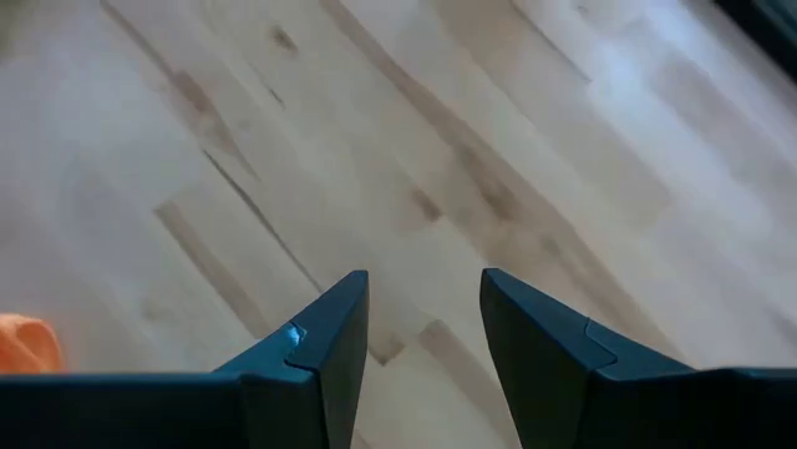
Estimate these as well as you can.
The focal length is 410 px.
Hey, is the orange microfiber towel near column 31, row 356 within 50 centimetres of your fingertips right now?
yes
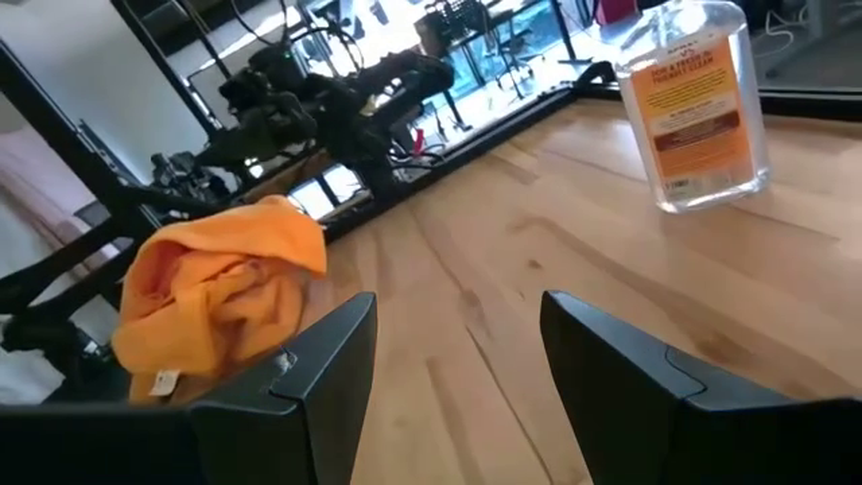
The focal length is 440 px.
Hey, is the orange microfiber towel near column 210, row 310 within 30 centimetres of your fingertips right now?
no
